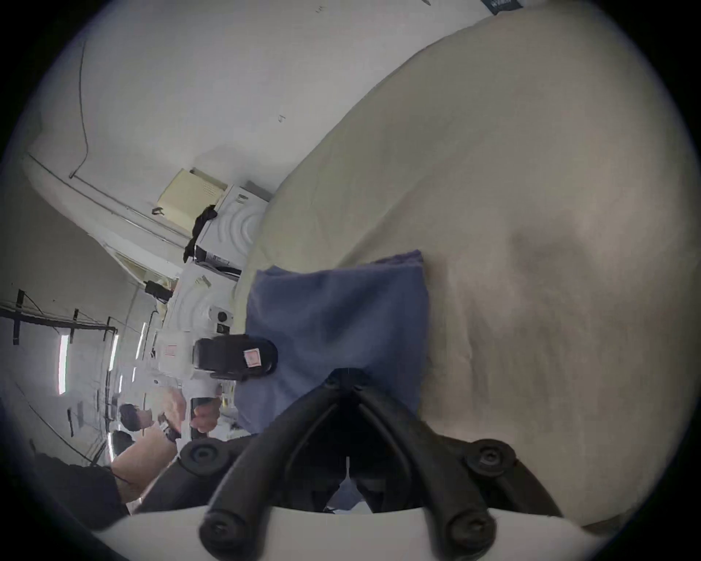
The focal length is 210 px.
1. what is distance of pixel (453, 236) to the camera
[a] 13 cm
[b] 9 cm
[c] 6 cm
[a]
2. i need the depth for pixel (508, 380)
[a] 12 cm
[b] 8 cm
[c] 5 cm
[b]
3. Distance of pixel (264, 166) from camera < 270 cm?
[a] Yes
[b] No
[a]
